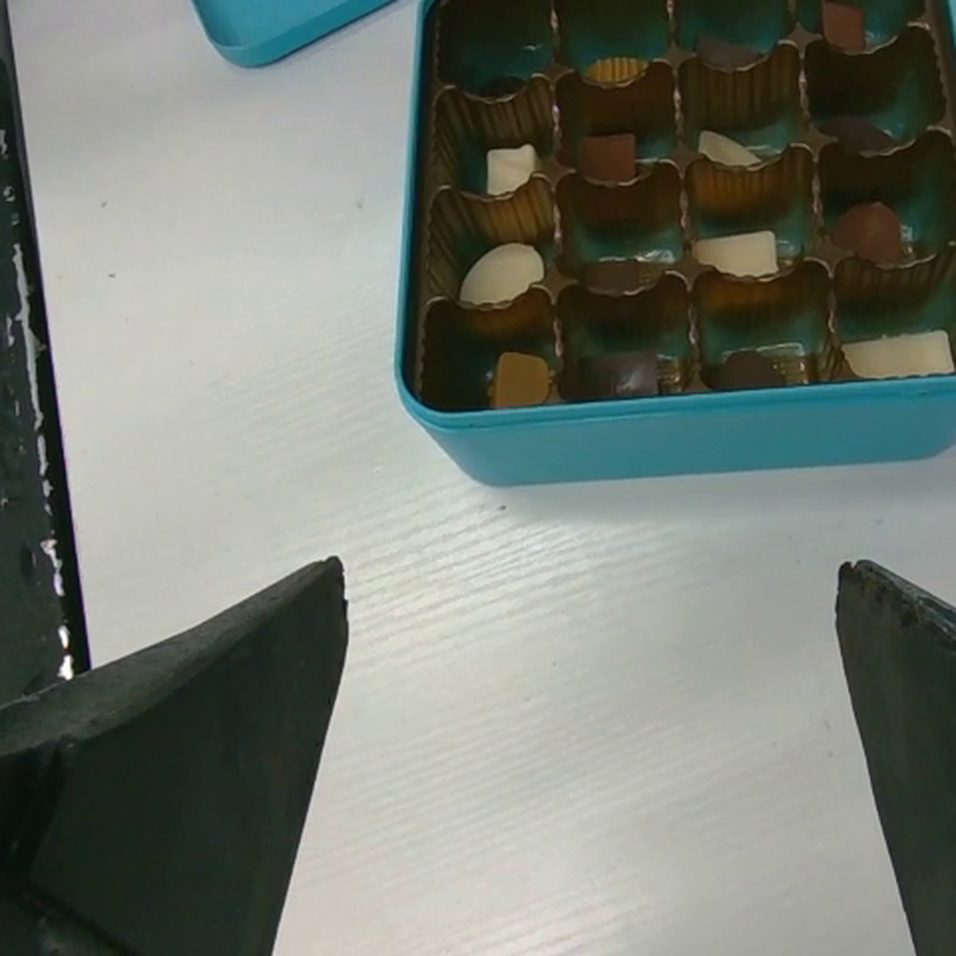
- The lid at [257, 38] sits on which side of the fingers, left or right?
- left
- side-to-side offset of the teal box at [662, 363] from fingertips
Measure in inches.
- right: 0.9 inches
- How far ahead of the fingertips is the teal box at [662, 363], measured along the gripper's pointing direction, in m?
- about 0.136 meters
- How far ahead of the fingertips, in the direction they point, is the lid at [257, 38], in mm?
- about 326 millimeters
